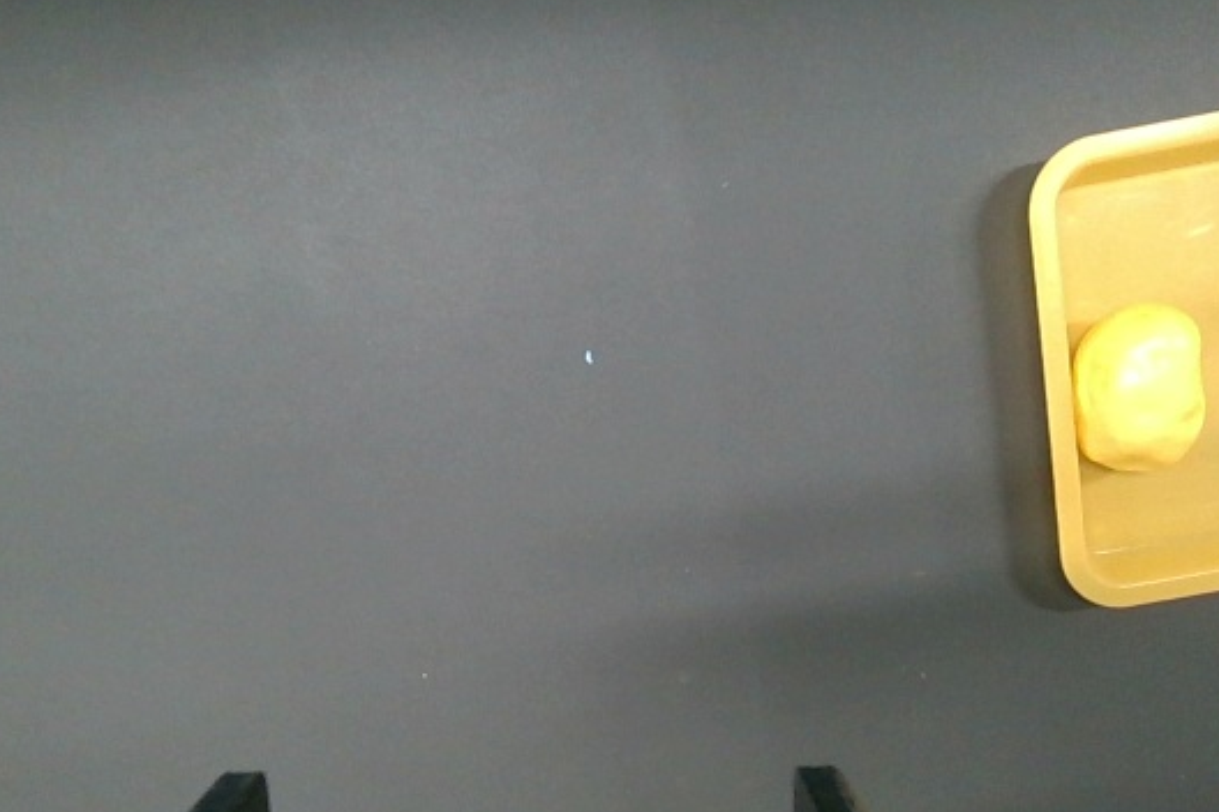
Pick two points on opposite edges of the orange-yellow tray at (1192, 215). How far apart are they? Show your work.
Real size ≈ 26.1 cm
Opposite edges: (1172, 122), (1215, 589)
Apparent size = √((1215 - 1172)² + (589 - 122)²) = 469 px
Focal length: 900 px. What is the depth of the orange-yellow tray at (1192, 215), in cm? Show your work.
Depth = focal length · real size / apparent size = 900 · 26.1 / 469 = 50.1 cm
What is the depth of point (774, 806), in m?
0.568
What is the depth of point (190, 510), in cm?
53.8
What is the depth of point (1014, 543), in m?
0.538
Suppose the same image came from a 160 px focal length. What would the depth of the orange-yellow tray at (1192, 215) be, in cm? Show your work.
Depth = focal length · real size / apparent size = 160 · 26.1 / 469 = 8.9 cm
